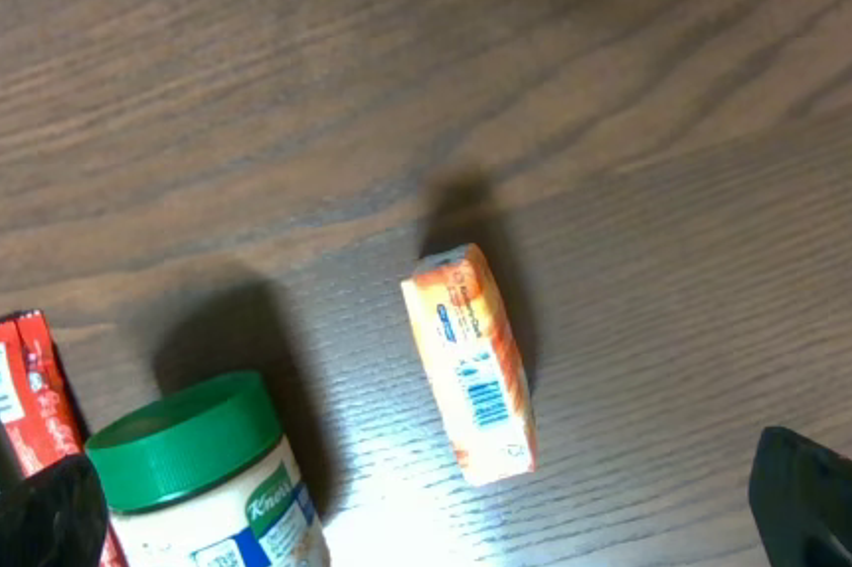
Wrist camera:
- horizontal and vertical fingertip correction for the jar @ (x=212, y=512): Left: 65 millimetres, down: 90 millimetres
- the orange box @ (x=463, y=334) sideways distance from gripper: Right: 16 millimetres
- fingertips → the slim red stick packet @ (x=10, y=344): 242 millimetres
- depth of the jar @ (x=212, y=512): 209 millimetres
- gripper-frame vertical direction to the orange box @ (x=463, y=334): Down
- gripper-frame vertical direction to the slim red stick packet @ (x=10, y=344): Down
